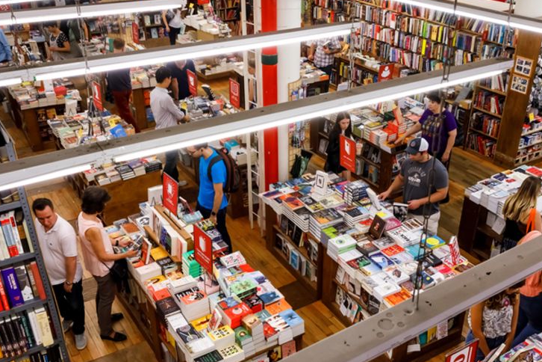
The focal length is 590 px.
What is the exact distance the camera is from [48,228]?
5234 mm

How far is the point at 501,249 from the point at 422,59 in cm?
540

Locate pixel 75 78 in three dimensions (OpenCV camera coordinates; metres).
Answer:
(-4.09, -2.14, 12.69)

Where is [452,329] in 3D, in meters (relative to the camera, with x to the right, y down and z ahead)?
(1.86, 1.52, 5.87)

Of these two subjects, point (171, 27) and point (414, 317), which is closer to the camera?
point (414, 317)

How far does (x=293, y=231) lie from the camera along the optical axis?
695 cm

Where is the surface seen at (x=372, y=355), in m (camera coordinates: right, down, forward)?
(0.42, 0.71, 2.34)

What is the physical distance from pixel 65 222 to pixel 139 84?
616 cm

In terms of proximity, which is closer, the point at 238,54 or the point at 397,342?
the point at 397,342

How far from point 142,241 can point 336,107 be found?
297 cm

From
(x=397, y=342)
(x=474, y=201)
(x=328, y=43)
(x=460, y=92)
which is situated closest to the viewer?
(x=397, y=342)

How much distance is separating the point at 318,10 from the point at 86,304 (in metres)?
9.66

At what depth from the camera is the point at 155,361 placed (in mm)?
5911

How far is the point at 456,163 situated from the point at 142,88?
583 centimetres

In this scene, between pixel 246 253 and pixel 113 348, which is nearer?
pixel 113 348

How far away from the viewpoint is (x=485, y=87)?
986 centimetres

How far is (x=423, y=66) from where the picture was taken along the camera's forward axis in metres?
11.3

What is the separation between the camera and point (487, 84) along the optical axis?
984cm

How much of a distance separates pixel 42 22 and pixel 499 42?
33.8 ft

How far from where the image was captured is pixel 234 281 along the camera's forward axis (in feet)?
17.9

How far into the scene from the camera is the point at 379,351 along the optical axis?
7.73ft

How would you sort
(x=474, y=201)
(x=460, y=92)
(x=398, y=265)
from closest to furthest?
(x=398, y=265)
(x=474, y=201)
(x=460, y=92)

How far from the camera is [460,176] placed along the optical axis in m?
9.39
